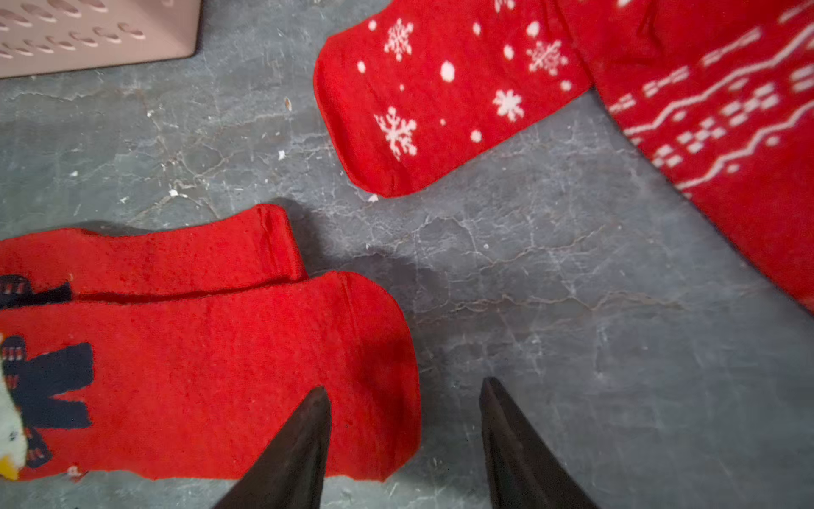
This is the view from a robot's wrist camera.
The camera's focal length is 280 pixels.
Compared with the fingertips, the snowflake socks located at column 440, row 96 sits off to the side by 1.7 cm to the right.
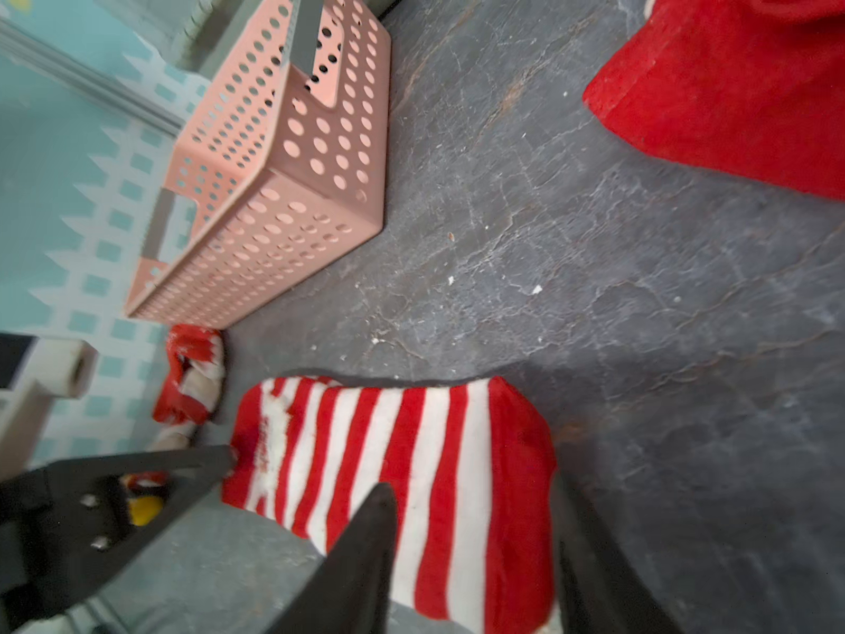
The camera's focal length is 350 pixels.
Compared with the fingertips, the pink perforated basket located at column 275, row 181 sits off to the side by 10.4 cm to the left.
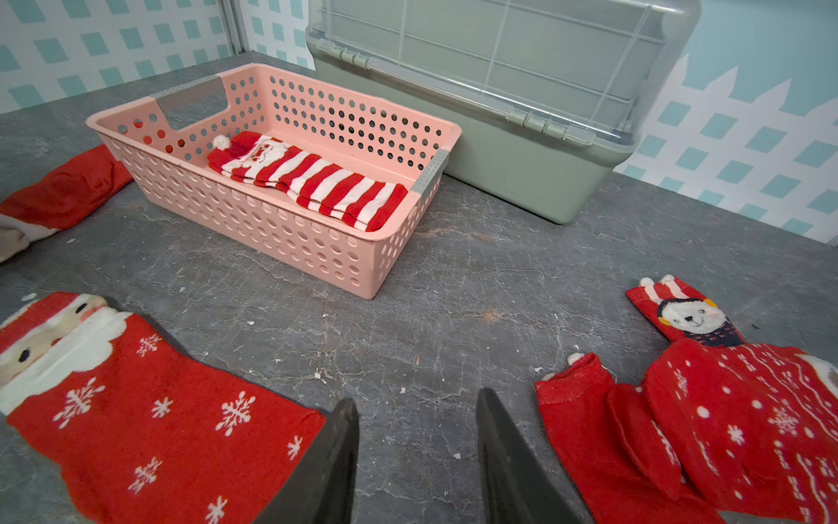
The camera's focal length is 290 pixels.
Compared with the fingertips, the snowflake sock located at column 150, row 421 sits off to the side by 16.6 cm to the left.
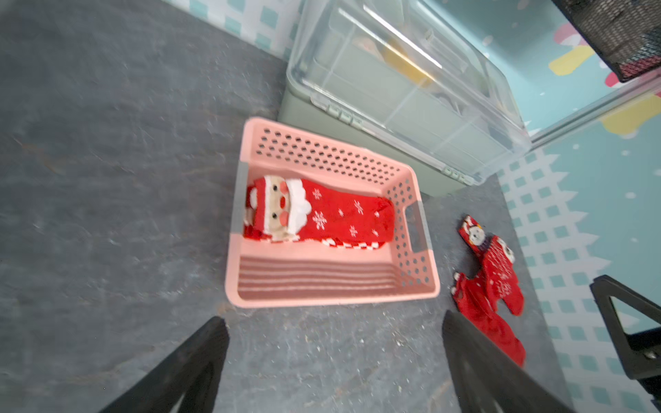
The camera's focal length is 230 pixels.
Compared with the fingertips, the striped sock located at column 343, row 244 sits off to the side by 1.6 cm to the right.
